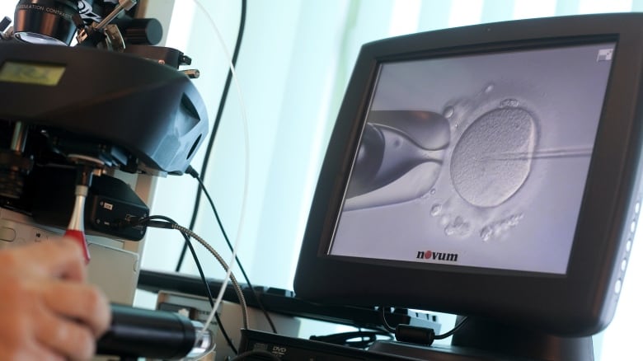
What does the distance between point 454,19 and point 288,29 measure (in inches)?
17.4

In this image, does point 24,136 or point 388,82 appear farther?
point 388,82

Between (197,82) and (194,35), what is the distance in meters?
0.12

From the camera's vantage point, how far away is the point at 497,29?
3.02ft

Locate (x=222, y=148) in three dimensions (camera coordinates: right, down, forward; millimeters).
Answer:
(-241, -78, 1853)

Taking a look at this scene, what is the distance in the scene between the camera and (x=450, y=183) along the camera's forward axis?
0.88 metres

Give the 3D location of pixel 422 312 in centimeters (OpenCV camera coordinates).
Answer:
(16, 21, 120)

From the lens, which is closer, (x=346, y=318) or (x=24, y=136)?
(x=24, y=136)

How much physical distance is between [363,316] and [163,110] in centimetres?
53

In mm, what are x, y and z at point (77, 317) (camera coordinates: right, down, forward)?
(-145, 82, 450)

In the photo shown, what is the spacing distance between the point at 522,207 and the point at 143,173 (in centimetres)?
44

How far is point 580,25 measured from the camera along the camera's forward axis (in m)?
0.85

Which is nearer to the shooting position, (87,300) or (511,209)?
(87,300)

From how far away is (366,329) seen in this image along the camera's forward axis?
129cm

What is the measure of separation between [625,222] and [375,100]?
384 millimetres

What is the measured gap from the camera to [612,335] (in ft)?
4.24

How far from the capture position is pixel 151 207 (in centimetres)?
112

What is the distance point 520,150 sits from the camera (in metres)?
0.84

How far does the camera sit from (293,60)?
5.99 ft

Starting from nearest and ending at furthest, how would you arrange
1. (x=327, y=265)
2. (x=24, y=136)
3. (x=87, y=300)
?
(x=87, y=300), (x=24, y=136), (x=327, y=265)

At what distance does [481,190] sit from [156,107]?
1.22 ft

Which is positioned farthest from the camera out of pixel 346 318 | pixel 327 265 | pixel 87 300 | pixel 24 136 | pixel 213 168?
pixel 213 168

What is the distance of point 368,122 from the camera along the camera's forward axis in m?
1.01
